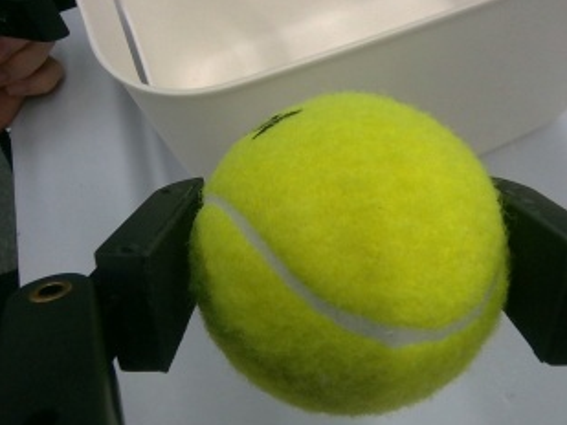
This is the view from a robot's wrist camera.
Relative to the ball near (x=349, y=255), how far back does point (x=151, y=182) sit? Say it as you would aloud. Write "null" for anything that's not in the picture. twenty-two centimetres
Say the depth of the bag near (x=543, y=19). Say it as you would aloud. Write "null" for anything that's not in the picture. null
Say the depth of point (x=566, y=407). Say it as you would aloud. nineteen centimetres
